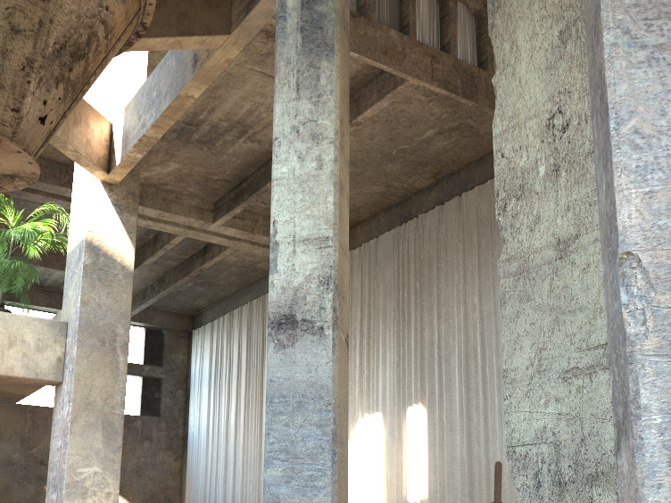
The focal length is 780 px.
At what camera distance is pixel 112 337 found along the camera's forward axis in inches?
349

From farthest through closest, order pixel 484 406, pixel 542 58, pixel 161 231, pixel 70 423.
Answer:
pixel 161 231
pixel 484 406
pixel 70 423
pixel 542 58

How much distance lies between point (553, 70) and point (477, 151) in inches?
520

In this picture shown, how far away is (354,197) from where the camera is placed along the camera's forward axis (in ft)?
61.0

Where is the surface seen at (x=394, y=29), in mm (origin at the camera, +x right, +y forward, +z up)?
(969, 13622, 3608)

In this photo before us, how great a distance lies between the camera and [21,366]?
8562mm

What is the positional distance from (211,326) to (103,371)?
17.5 m

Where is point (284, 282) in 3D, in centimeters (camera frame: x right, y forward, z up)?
(-24, 361, -14)

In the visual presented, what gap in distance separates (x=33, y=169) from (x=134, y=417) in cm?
2261

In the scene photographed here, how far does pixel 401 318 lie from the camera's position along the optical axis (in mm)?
17514

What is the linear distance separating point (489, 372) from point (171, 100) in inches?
363

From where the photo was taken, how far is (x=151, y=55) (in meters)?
13.4

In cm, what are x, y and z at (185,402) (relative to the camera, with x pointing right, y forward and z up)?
(-528, 2697, -528)

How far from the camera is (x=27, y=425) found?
2374 centimetres

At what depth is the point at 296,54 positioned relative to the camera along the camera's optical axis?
4.02 meters

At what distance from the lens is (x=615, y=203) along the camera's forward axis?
2.12m

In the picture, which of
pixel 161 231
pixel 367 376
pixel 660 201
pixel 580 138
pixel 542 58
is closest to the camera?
pixel 660 201

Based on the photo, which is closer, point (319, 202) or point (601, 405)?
point (601, 405)

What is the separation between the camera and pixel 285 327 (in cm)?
353

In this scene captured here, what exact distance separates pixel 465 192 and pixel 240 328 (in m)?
9.96

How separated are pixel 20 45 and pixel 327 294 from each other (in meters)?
2.21

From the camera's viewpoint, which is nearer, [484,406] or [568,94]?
[568,94]

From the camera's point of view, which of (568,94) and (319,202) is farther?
(319,202)
